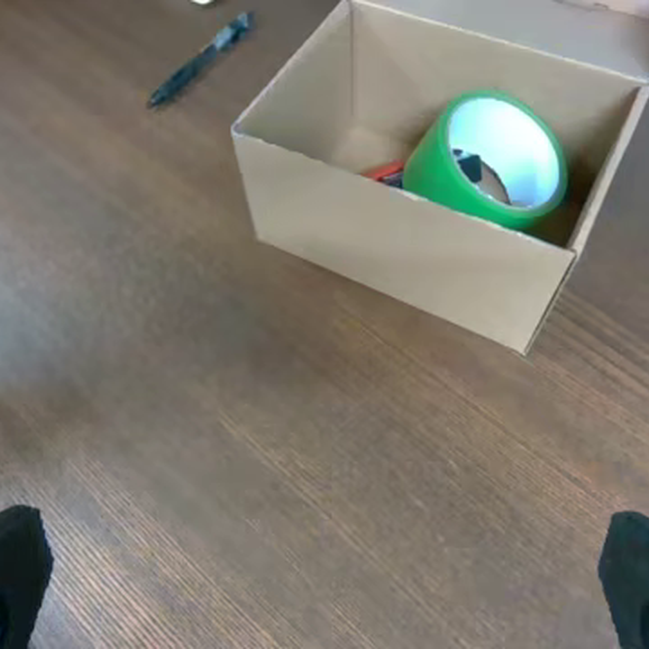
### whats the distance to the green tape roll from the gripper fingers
Approximately 32.9 cm

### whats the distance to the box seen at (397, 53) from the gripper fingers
Approximately 37.7 cm

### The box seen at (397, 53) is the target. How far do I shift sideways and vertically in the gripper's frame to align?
4.6 cm to the right; 7.3 cm up

